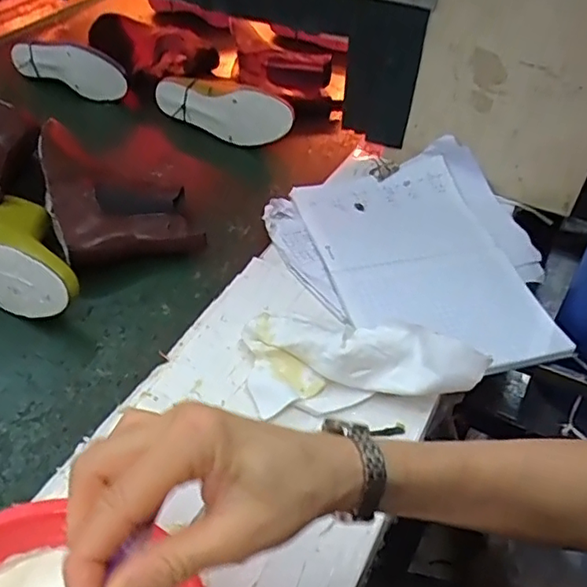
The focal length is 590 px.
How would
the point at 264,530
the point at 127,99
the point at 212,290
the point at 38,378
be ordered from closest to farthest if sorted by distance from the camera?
the point at 264,530 < the point at 38,378 < the point at 212,290 < the point at 127,99

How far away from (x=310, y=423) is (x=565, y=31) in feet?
1.369

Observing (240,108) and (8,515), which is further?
(240,108)

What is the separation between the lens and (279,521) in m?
0.263

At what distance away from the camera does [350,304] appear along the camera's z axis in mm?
602

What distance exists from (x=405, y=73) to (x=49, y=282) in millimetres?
489

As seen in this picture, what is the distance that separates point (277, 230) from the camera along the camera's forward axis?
0.682m

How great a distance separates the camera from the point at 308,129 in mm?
973

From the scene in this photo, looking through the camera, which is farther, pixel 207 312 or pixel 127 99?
pixel 127 99

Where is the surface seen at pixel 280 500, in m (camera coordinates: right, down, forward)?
(-0.006, 0.093, 0.263)

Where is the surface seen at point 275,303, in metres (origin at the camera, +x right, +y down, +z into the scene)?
(-0.019, 0.010, 0.609)

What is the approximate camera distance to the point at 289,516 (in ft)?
0.871

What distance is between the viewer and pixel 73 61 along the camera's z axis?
0.935 metres

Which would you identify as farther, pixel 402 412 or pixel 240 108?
pixel 240 108

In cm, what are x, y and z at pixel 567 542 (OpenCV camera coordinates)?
(16.3, 14.8, 34.8)

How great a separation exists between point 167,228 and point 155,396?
23.9cm

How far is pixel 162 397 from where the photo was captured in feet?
1.700

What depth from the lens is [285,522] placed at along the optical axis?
0.869 ft

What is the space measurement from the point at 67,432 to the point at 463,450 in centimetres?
35.6

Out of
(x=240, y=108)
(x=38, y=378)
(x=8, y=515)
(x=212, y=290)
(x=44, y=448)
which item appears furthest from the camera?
(x=240, y=108)

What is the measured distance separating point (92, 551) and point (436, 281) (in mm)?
476

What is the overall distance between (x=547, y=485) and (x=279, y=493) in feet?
0.539

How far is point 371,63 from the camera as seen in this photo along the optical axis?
770mm
